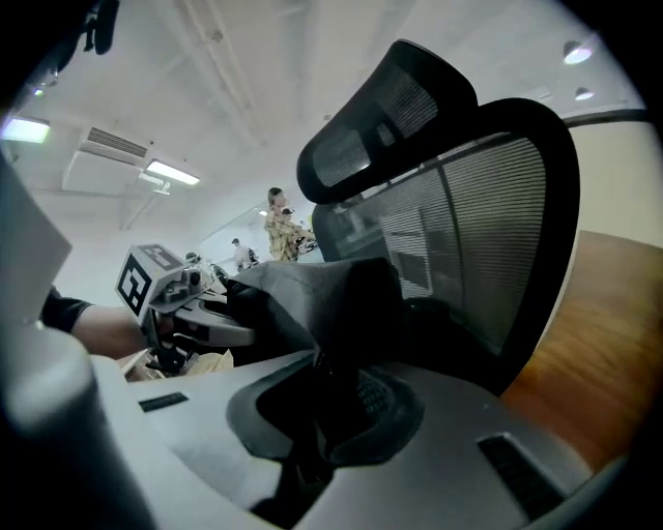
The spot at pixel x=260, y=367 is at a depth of 7 centimeters.
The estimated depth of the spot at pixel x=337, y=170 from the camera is 29 centimeters.
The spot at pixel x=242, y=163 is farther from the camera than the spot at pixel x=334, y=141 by 268 centimeters.
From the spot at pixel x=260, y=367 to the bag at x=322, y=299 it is 5 centimeters.
